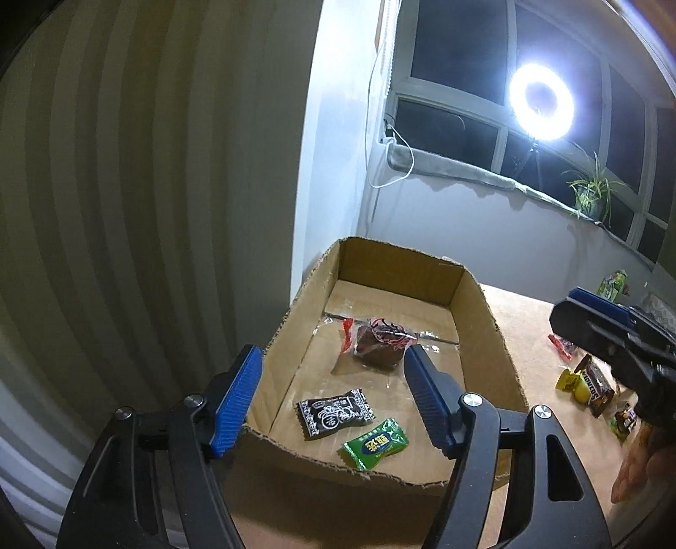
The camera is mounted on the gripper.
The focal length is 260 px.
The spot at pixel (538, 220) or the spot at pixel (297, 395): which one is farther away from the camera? the spot at pixel (538, 220)
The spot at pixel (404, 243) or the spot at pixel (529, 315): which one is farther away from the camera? the spot at pixel (404, 243)
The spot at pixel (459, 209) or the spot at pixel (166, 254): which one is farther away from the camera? the spot at pixel (459, 209)
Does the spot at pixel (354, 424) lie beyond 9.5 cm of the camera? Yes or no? yes
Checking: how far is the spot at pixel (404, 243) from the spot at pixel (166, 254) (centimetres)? ~72.8 cm
